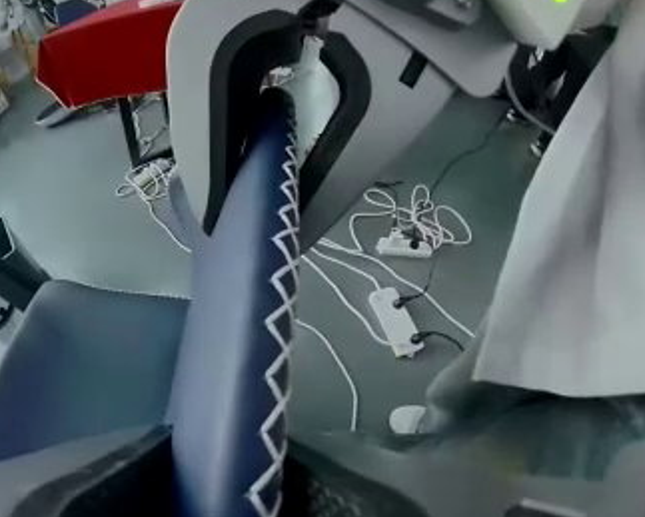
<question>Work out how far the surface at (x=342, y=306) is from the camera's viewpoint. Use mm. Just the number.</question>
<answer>1063</answer>
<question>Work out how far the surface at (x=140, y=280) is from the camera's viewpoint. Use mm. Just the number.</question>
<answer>976</answer>
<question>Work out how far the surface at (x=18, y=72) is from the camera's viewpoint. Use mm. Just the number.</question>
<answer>2345</answer>
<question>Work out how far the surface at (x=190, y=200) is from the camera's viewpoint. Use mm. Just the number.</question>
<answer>116</answer>
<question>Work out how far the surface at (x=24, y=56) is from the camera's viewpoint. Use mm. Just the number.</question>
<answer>2400</answer>
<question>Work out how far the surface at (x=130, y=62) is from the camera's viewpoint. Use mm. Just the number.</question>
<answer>795</answer>
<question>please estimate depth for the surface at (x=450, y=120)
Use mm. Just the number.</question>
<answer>1937</answer>
